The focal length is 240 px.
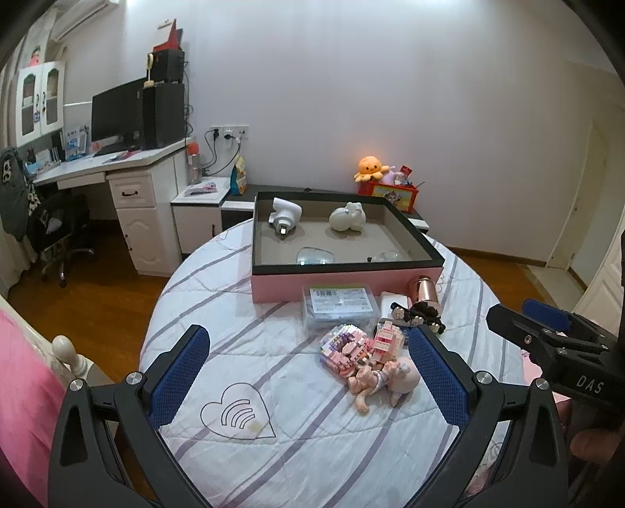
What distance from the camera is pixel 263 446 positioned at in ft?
0.520

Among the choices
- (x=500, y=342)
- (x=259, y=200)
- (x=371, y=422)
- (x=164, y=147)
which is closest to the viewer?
(x=371, y=422)

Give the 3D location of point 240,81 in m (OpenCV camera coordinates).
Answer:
(-0.396, -1.043, 1.110)

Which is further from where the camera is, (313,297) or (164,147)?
(164,147)

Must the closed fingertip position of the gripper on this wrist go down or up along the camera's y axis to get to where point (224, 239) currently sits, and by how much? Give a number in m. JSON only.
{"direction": "up", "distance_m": 0.065}

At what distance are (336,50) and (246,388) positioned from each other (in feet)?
5.139

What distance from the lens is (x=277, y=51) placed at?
101.0 centimetres

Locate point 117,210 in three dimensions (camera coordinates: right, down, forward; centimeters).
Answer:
(-102.3, -25.4, 98.6)

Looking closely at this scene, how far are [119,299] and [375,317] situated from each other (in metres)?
1.436

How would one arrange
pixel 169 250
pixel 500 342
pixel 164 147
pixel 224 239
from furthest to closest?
pixel 169 250 > pixel 164 147 > pixel 224 239 > pixel 500 342

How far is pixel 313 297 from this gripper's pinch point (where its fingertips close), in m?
0.149

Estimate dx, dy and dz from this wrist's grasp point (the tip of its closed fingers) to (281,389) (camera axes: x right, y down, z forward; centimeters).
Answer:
(-2.5, 9.4, 7.9)

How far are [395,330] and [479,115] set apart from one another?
181.9 cm

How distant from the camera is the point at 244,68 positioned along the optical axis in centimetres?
106.2

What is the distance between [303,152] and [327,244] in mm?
1156

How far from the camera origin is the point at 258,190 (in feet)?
4.672

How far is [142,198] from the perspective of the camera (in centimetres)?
97.2

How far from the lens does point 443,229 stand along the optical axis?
5.600 feet

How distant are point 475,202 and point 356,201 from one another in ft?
5.501

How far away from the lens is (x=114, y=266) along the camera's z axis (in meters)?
1.273

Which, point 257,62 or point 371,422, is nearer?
point 371,422

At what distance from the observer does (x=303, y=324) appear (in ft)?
0.897

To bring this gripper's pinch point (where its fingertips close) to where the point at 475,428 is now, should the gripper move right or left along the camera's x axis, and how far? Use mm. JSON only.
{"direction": "right", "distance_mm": 47}

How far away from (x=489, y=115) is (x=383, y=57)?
35.12 inches

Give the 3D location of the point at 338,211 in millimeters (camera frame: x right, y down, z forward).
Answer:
(58, -85, 442)

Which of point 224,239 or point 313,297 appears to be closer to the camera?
point 313,297

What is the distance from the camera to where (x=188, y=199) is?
118.1cm
